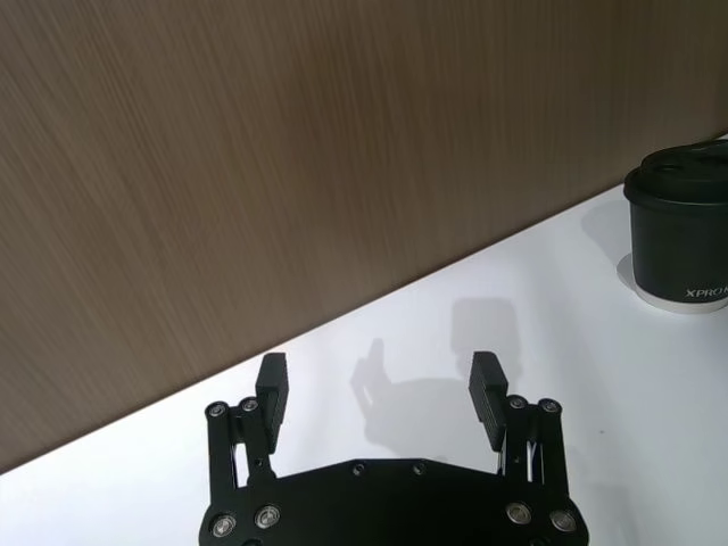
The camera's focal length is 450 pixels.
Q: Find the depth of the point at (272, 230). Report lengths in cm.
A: about 36.4 centimeters
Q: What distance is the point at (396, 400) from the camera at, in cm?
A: about 31.0 centimeters
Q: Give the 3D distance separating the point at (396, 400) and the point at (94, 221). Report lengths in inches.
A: about 9.5 inches
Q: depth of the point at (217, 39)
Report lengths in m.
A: about 0.294 meters
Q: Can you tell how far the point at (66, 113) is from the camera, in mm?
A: about 273 millimeters
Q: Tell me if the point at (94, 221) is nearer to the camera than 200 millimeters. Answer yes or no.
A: no
